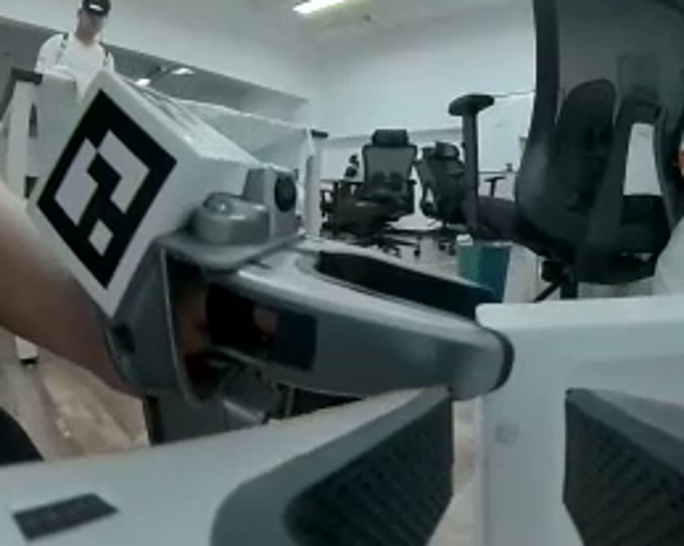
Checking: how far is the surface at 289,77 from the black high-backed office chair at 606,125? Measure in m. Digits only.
6.12

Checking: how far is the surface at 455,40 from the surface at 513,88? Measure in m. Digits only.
1.14

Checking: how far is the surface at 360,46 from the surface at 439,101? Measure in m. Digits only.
1.81

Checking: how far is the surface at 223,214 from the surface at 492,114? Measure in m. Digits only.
4.56

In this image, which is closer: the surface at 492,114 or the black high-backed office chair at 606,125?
black high-backed office chair at 606,125

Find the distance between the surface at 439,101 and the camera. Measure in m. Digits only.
4.72

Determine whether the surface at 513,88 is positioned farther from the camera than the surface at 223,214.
Yes.

